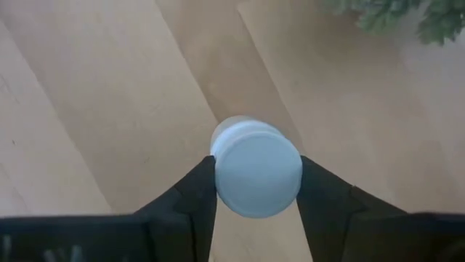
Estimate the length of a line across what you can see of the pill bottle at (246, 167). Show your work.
Real span ≈ 3.3 cm
Endpoints: (215, 167), (301, 167)
Span in the image = 301 - 215 = 86 px
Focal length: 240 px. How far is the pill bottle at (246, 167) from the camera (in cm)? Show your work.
Depth = focal length · real span / span in the image = 240 · 3.3 / 86 = 9.2 cm
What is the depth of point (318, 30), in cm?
16.1
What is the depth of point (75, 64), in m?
0.150
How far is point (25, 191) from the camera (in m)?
0.151
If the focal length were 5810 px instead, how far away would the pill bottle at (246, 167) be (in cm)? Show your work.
Depth = focal length · real span / span in the image = 5810 · 3.3 / 86 = 222.9 cm
